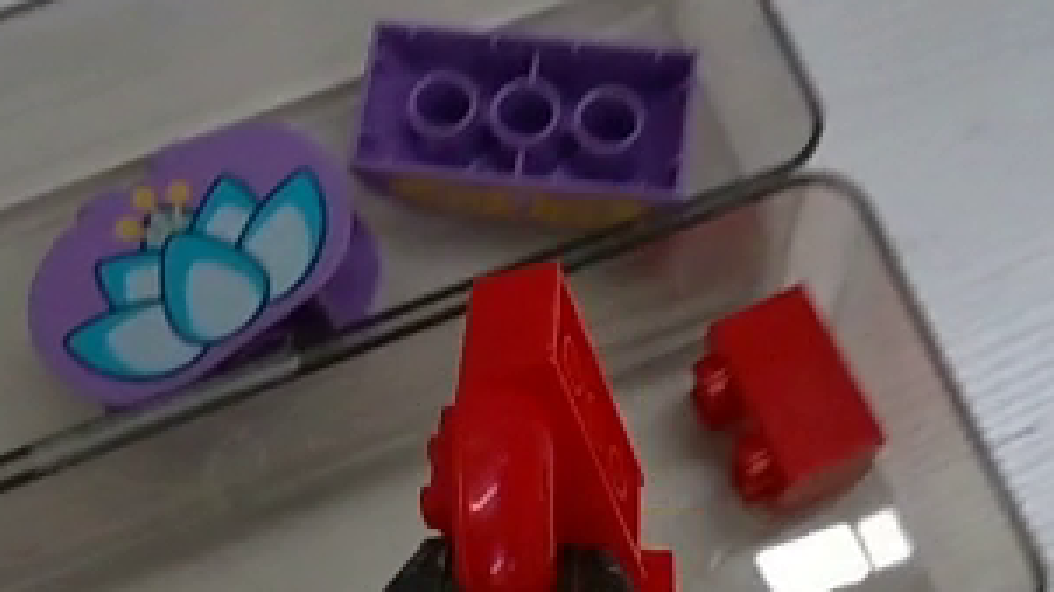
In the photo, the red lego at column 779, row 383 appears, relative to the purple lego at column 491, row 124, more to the right.
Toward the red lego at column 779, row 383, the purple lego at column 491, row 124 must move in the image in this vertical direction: down.
